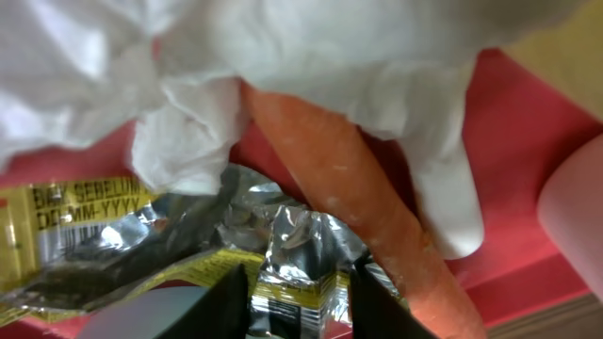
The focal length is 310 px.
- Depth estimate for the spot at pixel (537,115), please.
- Roughly 95 millimeters
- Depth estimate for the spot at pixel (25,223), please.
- Roughly 69 millimeters
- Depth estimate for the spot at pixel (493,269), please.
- Roughly 147 millimeters
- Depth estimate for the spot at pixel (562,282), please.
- Roughly 143 millimeters
